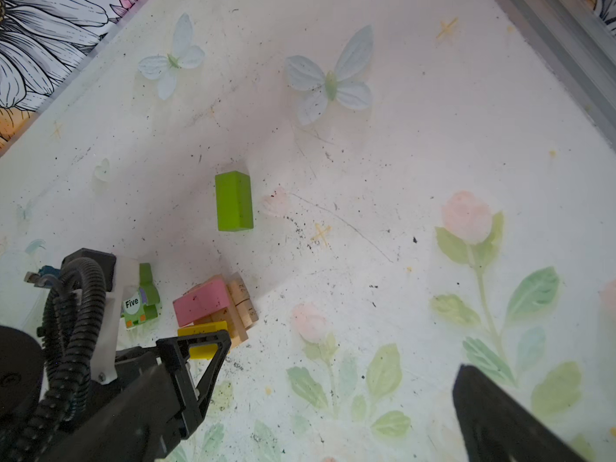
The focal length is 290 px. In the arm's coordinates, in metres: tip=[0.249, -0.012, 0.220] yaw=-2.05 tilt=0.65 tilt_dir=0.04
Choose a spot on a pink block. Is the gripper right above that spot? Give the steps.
Pink block: pixel (204, 300)
Spot straight below the gripper: (384, 287)
Error right in the picture ~ -0.181 m
Error up in the picture ~ -0.014 m
Picture right, in the arm's axes = (cos(yaw), sin(yaw)) = (cos(-2.05), sin(-2.05)) = (-0.461, -0.887)
Picture up, in the arm's axes = (-sin(yaw), cos(yaw)) = (0.887, -0.461)
Move = error right * picture right + error up * picture up = -0.181 * (-0.461, -0.887) + (-0.014) * (0.887, -0.461) = (0.071, 0.167) m
Target = tip + move = (0.249, -0.012) + (0.071, 0.167) = (0.320, 0.155) m
Distance to move = sqrt(0.071**2 + 0.167**2) = 0.181 m
Lined up (within 0.02 m)? 0.181 >= 0.02, so no
